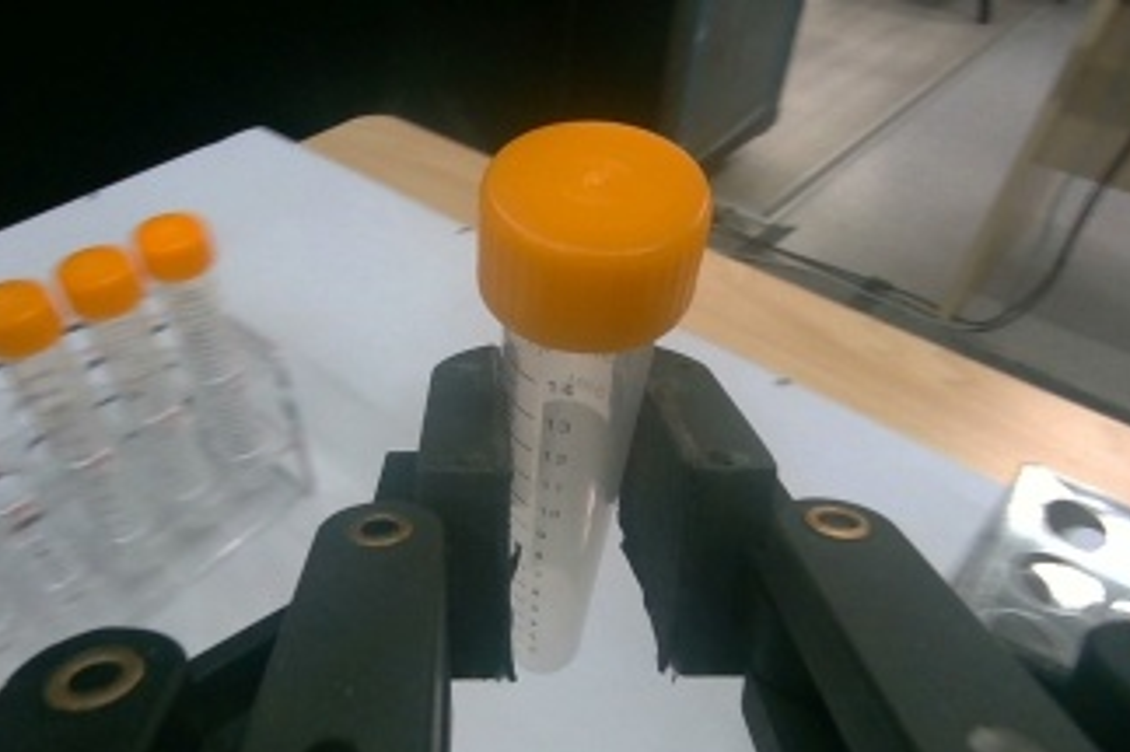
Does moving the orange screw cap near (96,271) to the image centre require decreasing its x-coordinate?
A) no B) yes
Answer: A
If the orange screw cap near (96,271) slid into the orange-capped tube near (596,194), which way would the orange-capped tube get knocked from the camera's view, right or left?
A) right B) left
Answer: A
